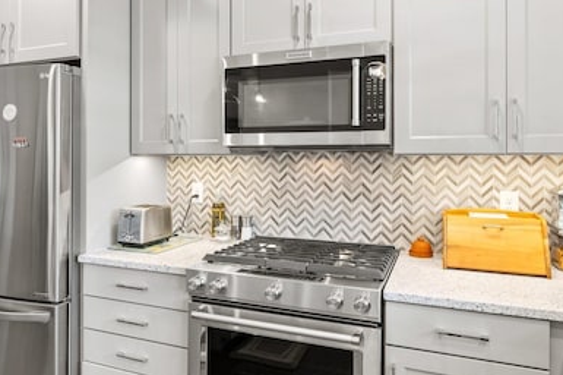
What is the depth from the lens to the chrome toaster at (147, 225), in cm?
223.6
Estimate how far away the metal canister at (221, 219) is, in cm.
249.9
